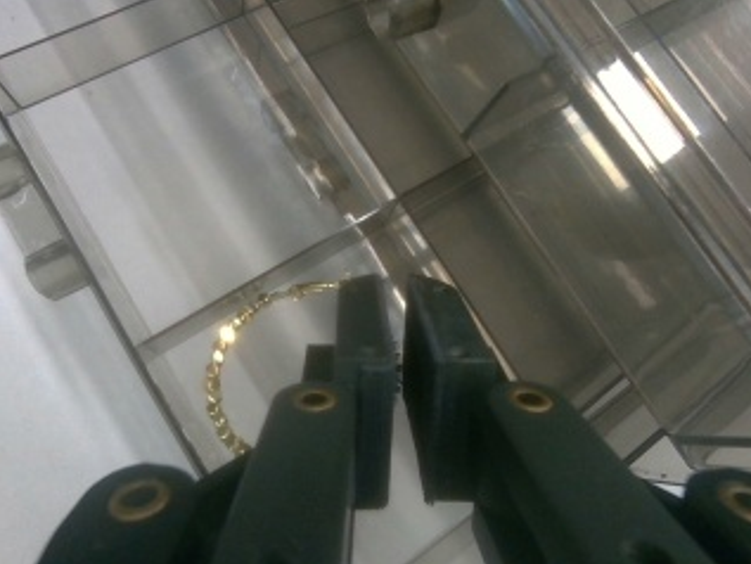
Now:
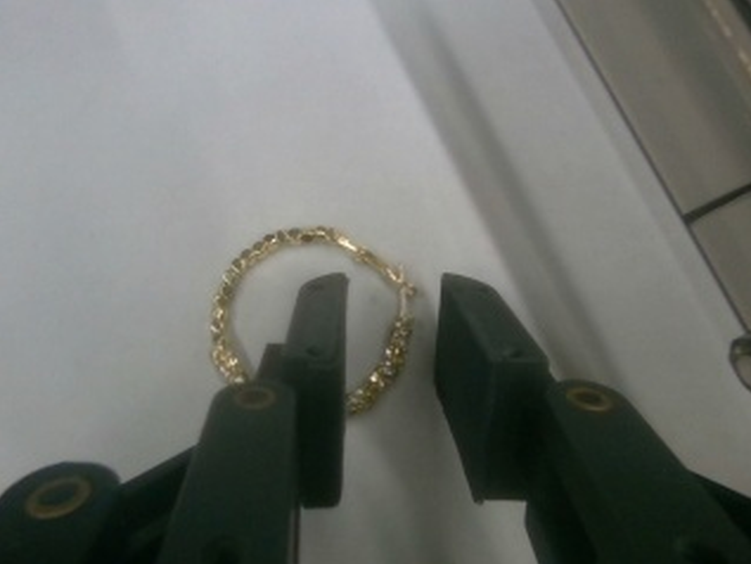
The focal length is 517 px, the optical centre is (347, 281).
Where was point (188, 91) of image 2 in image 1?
out of view
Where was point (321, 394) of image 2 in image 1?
on the gripper
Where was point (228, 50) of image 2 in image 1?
out of view
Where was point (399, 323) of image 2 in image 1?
out of view
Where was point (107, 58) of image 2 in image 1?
out of view
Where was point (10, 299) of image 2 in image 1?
out of view
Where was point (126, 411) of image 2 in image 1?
out of view
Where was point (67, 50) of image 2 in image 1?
out of view
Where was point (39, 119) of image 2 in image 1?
out of view
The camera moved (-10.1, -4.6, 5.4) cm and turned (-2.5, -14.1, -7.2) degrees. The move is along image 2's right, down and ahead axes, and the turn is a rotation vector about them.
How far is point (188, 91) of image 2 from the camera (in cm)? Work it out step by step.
Same point in image 1: out of view, so can't triangulate
Depth by eye ≈ 12.6 cm
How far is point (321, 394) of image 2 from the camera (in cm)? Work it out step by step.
Same point in image 1: it moves with the camera, so can't triangulate
Depth by eye ≈ 7.2 cm
